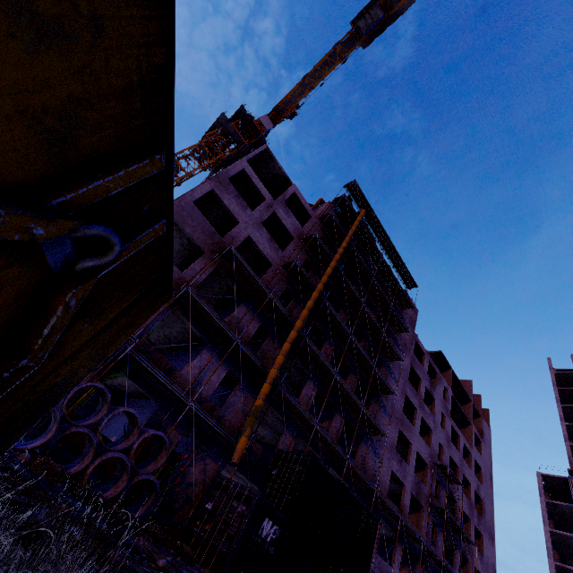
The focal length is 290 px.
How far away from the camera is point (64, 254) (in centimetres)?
97

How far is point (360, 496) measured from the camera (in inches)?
878

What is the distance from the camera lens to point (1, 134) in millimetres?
643

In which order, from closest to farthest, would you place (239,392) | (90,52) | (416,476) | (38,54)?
(38,54) < (90,52) < (239,392) < (416,476)

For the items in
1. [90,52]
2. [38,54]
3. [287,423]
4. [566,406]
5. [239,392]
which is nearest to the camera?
[38,54]

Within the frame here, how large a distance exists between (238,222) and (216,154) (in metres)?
25.2

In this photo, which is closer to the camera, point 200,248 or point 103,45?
point 103,45

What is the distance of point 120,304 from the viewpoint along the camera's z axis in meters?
1.46

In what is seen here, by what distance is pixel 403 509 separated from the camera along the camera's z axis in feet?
84.5

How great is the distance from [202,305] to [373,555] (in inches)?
917

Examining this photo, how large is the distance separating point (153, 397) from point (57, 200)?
50.8ft

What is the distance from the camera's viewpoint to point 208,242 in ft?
60.3

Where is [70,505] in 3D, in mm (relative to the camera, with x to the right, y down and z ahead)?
(-4472, 4528, 5926)

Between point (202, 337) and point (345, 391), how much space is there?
1225cm

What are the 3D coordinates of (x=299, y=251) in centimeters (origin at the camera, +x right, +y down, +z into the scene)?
(112, -304, 2461)

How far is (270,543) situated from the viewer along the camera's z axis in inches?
424

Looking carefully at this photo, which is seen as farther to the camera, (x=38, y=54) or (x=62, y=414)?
(x=62, y=414)

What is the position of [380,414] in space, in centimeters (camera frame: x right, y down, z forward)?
(890, 1211, 2700)

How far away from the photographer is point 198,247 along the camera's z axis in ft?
59.2

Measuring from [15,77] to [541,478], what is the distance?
71743mm

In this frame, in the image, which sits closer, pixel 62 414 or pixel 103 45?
pixel 103 45

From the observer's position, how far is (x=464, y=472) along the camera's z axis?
36781mm

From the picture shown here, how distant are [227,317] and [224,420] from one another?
6.66 meters
